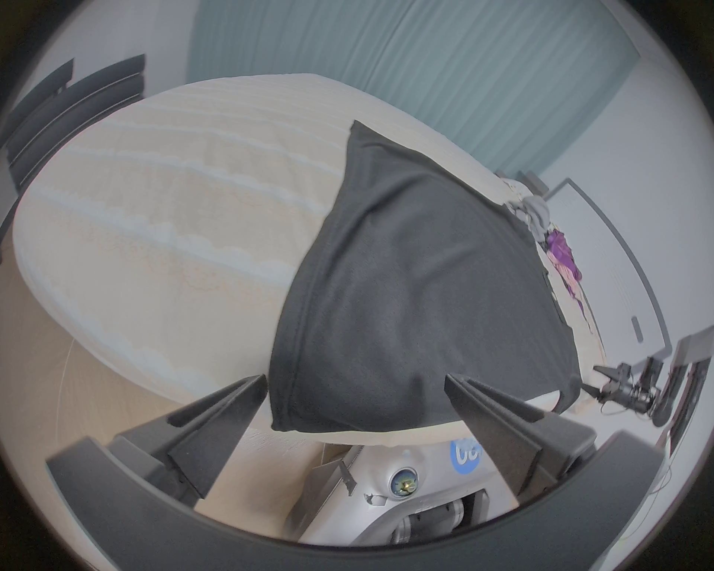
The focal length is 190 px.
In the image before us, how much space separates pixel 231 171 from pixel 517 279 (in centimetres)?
41.3

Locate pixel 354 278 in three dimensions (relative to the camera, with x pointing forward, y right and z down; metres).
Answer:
(0.136, -0.001, -0.005)

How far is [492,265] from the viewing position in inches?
9.56

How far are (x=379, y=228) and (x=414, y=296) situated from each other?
0.072 m

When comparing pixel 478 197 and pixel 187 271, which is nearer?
pixel 187 271

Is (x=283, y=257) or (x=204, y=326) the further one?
(x=283, y=257)

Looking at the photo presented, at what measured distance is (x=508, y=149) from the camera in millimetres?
1169

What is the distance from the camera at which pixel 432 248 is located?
0.197 m

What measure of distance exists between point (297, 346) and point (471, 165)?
992 mm

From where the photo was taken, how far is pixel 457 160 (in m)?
0.592

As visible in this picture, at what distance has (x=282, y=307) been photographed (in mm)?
111

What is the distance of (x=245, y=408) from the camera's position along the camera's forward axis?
2.71 inches

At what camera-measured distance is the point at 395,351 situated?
12.2 centimetres

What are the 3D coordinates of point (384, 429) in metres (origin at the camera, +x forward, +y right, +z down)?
(0.107, 0.019, 0.092)

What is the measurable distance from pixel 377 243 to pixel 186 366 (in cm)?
16.1

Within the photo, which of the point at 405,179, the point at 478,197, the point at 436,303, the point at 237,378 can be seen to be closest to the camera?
the point at 237,378

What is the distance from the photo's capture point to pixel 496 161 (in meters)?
1.304

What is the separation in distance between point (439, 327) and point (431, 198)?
8.07 inches

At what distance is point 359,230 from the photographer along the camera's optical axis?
0.535 feet

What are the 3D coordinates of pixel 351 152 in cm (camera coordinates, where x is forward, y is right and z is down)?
(24.1, -0.5, -19.0)

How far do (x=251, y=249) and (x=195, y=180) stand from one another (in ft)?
0.303

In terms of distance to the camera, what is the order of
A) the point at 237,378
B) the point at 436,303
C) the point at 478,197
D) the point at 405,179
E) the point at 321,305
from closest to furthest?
the point at 237,378, the point at 321,305, the point at 436,303, the point at 405,179, the point at 478,197

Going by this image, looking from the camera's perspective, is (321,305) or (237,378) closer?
(237,378)
